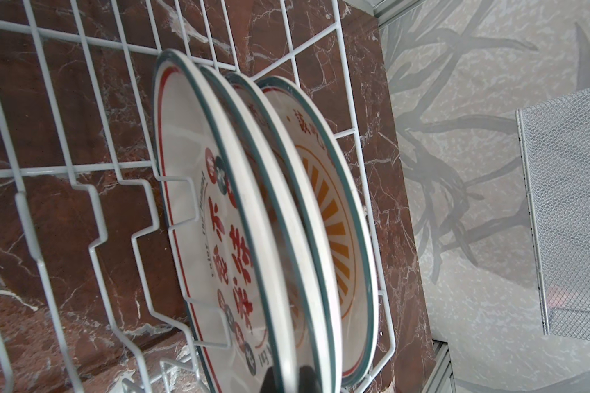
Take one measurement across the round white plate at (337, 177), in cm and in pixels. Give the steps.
True size ≈ 13.9 cm
Edges: (292, 83), (371, 362)
Apparent size = √((371 − 292)² + (362 − 83)²) = 290 px
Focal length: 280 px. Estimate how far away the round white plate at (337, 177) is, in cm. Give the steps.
Distance from the camera = focal length × true size ÷ apparent size = 280 × 13.9 ÷ 290 = 13.4 cm
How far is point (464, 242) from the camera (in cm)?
60.7
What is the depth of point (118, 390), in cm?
20.5
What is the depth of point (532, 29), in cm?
46.1
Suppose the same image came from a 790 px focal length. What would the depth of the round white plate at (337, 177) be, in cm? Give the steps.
Distance from the camera = focal length × true size ÷ apparent size = 790 × 13.9 ÷ 290 = 37.9 cm
